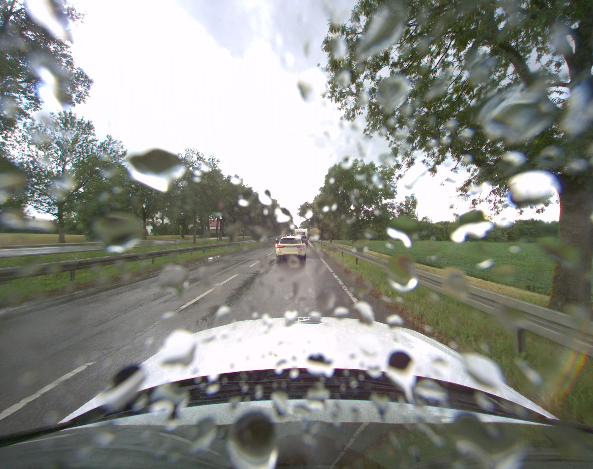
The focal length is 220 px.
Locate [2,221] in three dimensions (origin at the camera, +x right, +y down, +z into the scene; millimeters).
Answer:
(-83752, -3167, 62307)

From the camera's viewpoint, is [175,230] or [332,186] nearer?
[332,186]

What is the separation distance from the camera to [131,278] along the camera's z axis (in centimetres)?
857

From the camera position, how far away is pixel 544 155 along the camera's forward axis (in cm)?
392

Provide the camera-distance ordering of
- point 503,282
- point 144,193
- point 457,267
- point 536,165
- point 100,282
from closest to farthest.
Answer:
point 536,165, point 100,282, point 503,282, point 457,267, point 144,193

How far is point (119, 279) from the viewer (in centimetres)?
796

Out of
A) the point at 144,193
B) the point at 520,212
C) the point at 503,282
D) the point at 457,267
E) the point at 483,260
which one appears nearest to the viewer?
the point at 520,212

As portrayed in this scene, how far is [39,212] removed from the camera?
2163 cm

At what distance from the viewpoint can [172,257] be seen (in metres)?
14.5

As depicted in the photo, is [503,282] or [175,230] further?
[175,230]

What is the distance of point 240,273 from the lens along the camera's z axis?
348 inches

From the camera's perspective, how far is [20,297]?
209 inches

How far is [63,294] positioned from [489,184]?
11.2 m

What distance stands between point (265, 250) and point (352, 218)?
30.4 feet

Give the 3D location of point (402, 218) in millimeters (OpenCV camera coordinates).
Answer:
(9468, -1355, 20584)

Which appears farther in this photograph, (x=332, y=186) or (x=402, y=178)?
(x=332, y=186)

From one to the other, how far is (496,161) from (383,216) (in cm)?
1344

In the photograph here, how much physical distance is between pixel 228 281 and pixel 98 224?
3187 cm

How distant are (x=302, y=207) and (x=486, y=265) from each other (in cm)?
4456

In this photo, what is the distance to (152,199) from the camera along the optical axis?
3350cm

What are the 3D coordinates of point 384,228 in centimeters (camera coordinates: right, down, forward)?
(992, -51, 2618)

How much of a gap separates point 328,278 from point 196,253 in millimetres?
12224

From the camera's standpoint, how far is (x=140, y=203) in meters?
32.4
